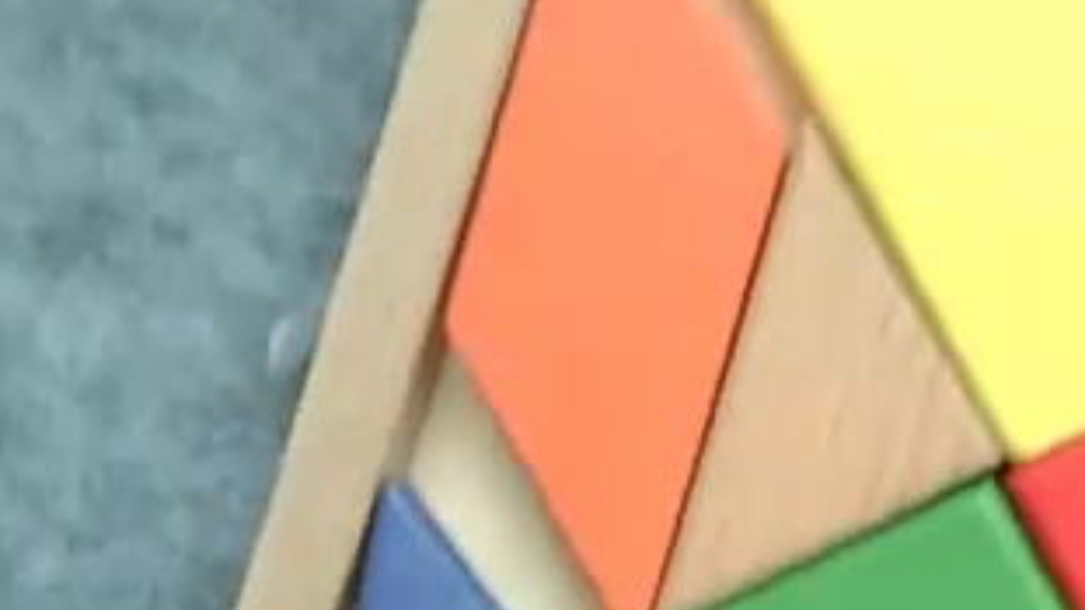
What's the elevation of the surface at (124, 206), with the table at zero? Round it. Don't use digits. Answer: zero centimetres
